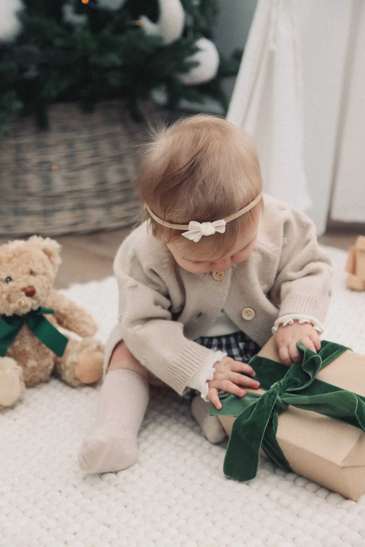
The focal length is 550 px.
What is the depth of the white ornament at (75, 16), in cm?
204.1
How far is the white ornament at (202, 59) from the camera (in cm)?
158.9
